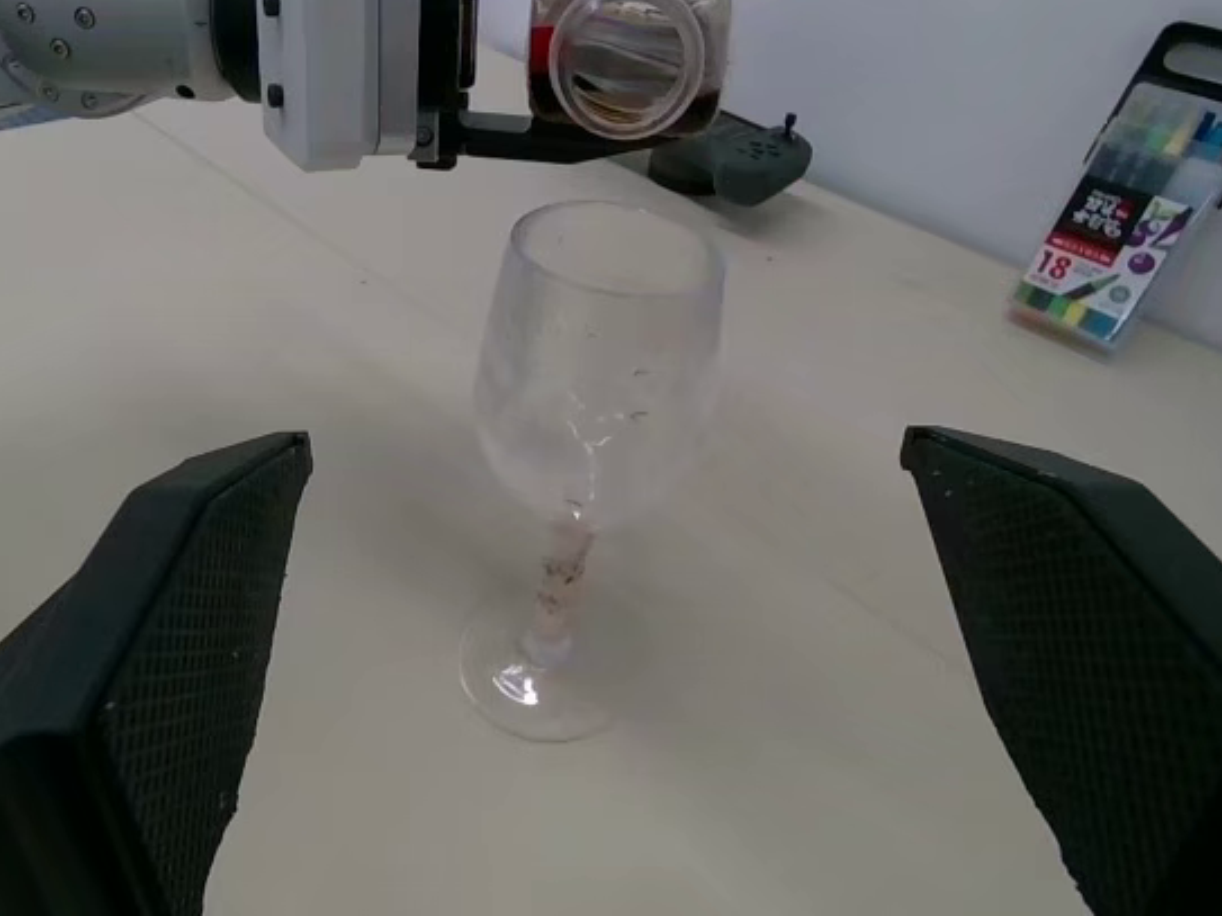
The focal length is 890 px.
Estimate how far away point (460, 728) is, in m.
0.30
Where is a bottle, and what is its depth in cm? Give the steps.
Location: (629, 43)
Edge pixels: (527, 52), (725, 60)
Size in the image = √((725 - 527)² + (60 - 52)²) = 198 px
Physical size ≈ 5.6 cm
Depth = focal length · physical size / size in the image = 890 · 5.6 / 198 = 25.2 cm
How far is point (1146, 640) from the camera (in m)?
0.07
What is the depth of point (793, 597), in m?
0.36
